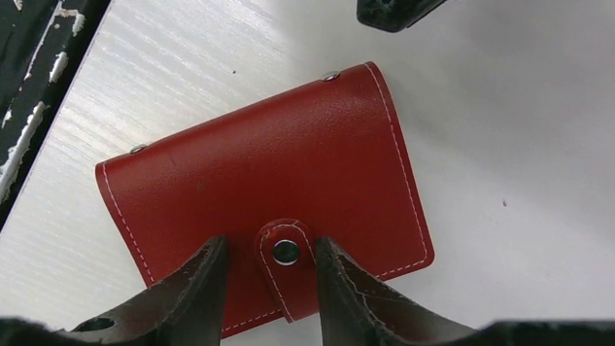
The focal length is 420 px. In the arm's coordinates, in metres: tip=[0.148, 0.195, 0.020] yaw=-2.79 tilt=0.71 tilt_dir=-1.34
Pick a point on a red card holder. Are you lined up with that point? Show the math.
Red card holder: at (287, 173)
Where the gripper would land, going straight down: (270, 244)
Error right in the image ≈ 0.006 m
Error up in the image ≈ 0.025 m
Image right, in the arm's axes = (cos(yaw), sin(yaw)) = (cos(-2.79), sin(-2.79)) = (-0.939, -0.344)
Image up, in the arm's axes = (-sin(yaw), cos(yaw)) = (0.344, -0.939)
Move = error right × image right + error up × image up = 0.006 × (-0.939, -0.344) + 0.025 × (0.344, -0.939) = (0.003, -0.026) m
Target = tip + move = (0.148, 0.195) + (0.003, -0.026) = (0.151, 0.169) m
Length of the move = √(0.003² + (-0.026)²) = 0.026 m
Lined up (within 0.02 m)? 0.026 ≥ 0.02, so no
